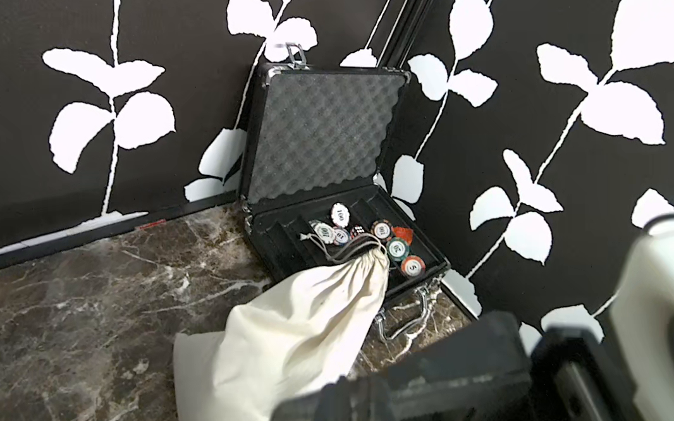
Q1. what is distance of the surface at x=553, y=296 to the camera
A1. It's 0.701 m away.

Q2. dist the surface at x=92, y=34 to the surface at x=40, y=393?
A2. Roughly 0.325 m in a straight line.

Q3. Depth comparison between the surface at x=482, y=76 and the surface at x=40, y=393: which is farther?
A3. It would be the surface at x=482, y=76.

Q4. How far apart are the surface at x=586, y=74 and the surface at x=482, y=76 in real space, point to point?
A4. I get 0.158 m.

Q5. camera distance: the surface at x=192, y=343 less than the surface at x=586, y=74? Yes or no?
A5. Yes.

